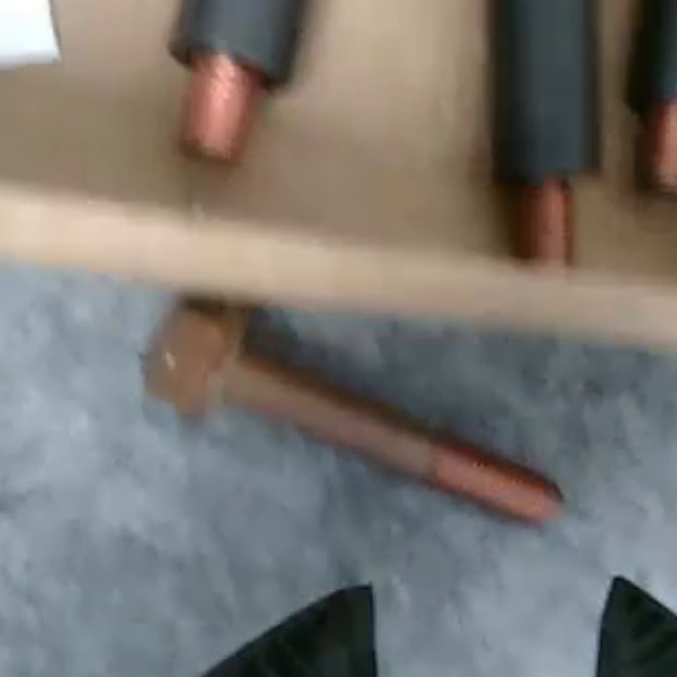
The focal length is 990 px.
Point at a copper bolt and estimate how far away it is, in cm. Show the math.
Location: (226, 88)
Endpoints: (201, 155), (234, 60)
Span in pixels = √((234 - 201)² + (155 - 60)²) = 101 px
Physical span ≈ 1.4 cm
Distance from the camera = focal length · physical span / span in pixels = 990 · 1.4 / 101 = 13.7 cm
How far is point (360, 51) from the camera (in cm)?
15.8
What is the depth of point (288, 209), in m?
0.157
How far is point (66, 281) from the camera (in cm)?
15.0
